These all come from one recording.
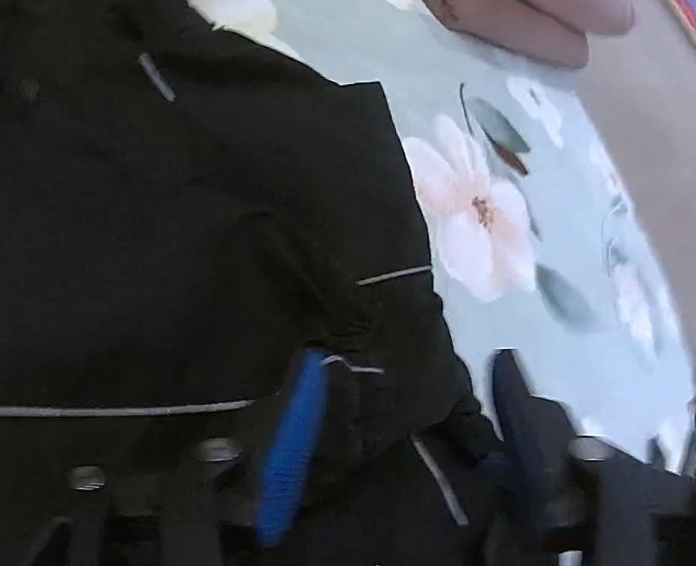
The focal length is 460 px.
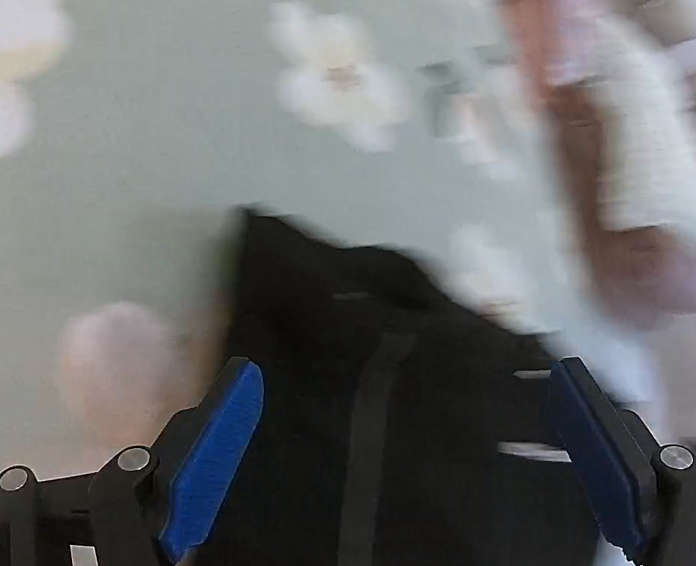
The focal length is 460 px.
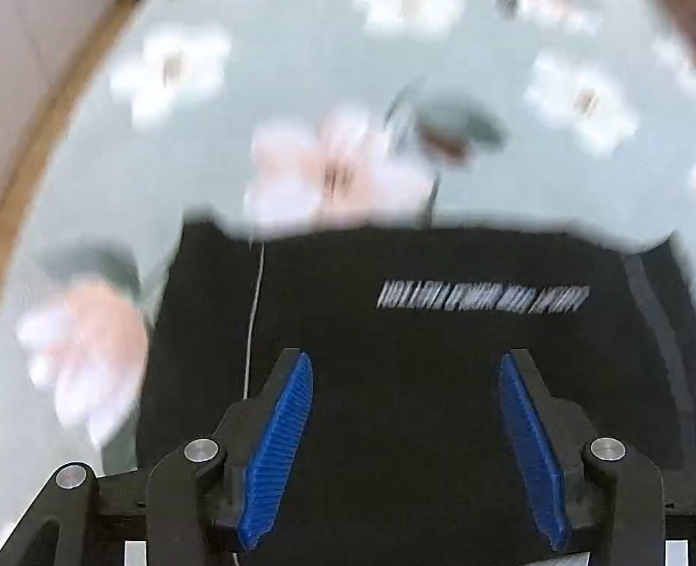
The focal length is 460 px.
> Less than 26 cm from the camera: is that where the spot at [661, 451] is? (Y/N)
N
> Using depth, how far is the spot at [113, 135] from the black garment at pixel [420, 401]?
49 cm
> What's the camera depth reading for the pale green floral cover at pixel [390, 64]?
60 cm
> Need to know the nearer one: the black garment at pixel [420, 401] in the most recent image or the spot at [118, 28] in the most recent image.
the black garment at pixel [420, 401] in the most recent image
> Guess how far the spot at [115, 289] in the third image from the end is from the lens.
20 cm
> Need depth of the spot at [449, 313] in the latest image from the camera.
35 cm
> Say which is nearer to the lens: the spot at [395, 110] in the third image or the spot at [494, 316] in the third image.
the spot at [494, 316] in the third image
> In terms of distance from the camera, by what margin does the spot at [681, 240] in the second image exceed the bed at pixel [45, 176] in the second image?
62 cm
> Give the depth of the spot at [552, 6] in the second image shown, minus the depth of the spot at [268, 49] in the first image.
75 cm
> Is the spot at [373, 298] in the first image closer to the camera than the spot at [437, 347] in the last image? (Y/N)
Y
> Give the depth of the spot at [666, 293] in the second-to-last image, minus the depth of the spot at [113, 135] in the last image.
43 cm
